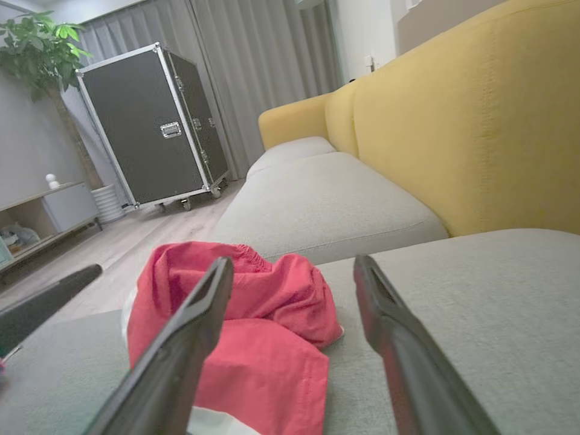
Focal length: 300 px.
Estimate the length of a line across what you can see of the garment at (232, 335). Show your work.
True size ~ 14.7 cm
Endpoints: (218, 411), (250, 249)
Size in pixels = sqrt((250 - 218)**2 + (411 - 249)**2) = 165 px
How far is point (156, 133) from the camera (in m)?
2.399
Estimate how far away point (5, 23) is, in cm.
234.7
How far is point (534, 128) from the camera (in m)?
0.455
